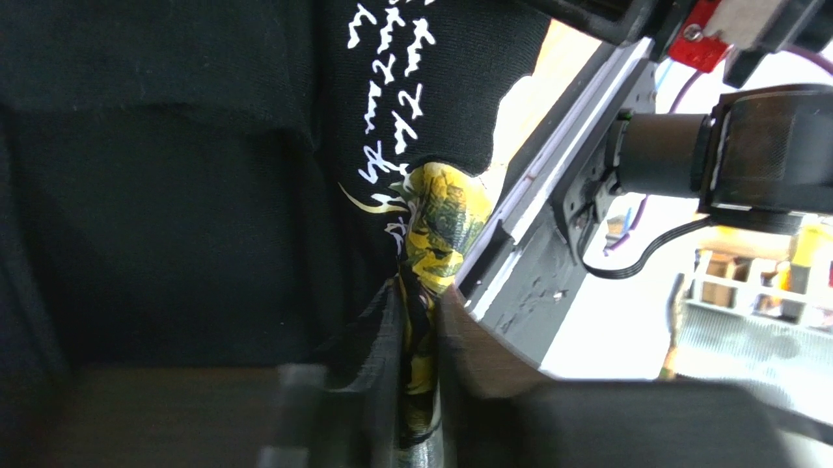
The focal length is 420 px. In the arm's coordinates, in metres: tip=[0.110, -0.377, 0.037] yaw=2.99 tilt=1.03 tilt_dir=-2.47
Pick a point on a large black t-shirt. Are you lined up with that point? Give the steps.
Large black t-shirt: pixel (221, 122)
Spot straight below the gripper: (370, 277)
Offset right in the picture ≈ -0.056 m
Offset up in the picture ≈ 0.056 m
Picture right, in the arm's axes = (cos(yaw), sin(yaw)) = (cos(2.99), sin(2.99)) = (-0.989, 0.151)
Picture up, in the arm's axes = (-sin(yaw), cos(yaw)) = (-0.151, -0.989)
Move = offset right · picture right + offset up · picture up = -0.056 · (-0.989, 0.151) + 0.056 · (-0.151, -0.989) = (0.047, -0.064) m
Target = tip + move = (0.110, -0.377) + (0.047, -0.064) = (0.157, -0.441) m
Length of the move = √(0.047² + (-0.064)²) = 0.079 m
Lined up (within 0.02 m)? 0.079 ≥ 0.02, so no
